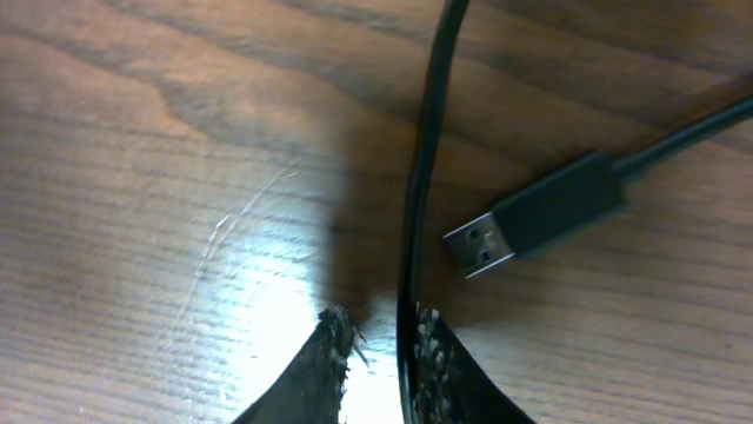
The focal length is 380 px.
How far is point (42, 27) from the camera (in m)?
0.10
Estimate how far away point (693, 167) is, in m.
0.09
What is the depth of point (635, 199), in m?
0.09
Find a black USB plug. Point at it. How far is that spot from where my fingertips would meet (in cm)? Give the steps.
Where the fingertips would meet: pixel (371, 350), depth ≈ 9.5 cm
Black USB plug: pixel (573, 196), depth ≈ 9.2 cm
Ahead = object depth - fingertip depth = 9.2 - 9.5 = -0.3 cm
Right of the fingertips ≈ 4.9 cm
Down from the fingertips ≈ -3.8 cm
Total distance = √(ahead² + right² + down²) = √((-0.3)² + 4.9² + (-3.8)²) = 6.2 cm
